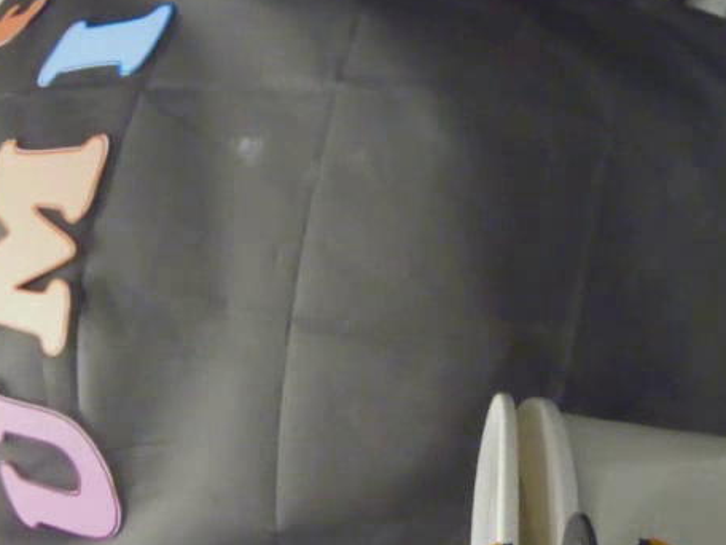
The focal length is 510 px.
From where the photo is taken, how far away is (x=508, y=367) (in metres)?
0.52

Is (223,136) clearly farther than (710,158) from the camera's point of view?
Yes

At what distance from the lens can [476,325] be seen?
1.746 feet

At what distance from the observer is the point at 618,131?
530 millimetres

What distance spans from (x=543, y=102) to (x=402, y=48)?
19.6 centimetres

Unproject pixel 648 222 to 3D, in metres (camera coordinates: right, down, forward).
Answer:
(0.312, -0.070, 0.506)

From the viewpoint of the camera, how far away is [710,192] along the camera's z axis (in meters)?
0.49

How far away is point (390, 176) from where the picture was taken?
56.9 centimetres

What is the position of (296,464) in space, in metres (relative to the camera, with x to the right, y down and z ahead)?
(-0.092, 0.240, 0.551)

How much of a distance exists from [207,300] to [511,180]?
388 mm

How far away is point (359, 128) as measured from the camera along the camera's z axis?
0.59 metres

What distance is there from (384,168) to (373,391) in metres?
0.28

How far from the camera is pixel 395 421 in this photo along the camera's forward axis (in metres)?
0.54

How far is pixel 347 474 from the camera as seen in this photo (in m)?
0.54

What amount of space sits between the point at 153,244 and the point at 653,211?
622 mm

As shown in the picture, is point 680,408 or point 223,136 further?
point 223,136

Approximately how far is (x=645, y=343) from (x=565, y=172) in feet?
0.78

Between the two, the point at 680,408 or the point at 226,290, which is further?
the point at 226,290

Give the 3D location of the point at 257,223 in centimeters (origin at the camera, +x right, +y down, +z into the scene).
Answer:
(-13.0, -6.6, 60.2)

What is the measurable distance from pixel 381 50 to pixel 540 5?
223 millimetres

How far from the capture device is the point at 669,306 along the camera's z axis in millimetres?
484
